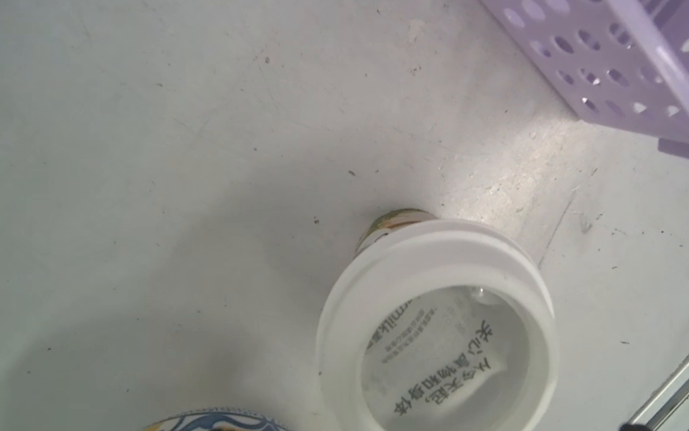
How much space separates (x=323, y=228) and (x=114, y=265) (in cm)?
8.0

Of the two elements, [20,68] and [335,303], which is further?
[20,68]

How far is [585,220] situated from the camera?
0.578 ft

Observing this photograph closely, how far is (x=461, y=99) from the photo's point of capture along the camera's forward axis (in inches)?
6.26

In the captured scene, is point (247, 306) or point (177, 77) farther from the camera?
point (247, 306)

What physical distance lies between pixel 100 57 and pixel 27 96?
0.027 meters

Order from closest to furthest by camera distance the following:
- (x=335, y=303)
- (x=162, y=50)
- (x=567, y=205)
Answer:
1. (x=335, y=303)
2. (x=162, y=50)
3. (x=567, y=205)

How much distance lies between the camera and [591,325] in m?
0.194

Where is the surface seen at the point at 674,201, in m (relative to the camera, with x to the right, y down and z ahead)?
(0.165, -0.007, 0.178)

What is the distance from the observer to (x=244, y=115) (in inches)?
6.26

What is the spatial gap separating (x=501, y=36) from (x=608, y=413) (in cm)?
20.6

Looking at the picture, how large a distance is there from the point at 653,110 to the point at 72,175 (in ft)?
0.639

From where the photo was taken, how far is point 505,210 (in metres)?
0.173

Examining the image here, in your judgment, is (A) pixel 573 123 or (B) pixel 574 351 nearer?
(A) pixel 573 123

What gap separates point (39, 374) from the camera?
186mm

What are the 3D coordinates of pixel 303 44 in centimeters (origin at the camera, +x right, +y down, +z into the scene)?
(-1.4, -5.9, 15.3)

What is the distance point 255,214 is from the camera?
0.555ft

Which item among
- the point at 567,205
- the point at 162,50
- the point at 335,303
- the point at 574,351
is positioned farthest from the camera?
the point at 574,351

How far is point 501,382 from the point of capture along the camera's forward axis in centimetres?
11.7

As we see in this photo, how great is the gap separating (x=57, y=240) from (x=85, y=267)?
13 millimetres

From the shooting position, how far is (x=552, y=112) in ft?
0.528

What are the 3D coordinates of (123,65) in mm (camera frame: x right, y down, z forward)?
(-74, -48, 154)

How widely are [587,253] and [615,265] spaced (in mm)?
19
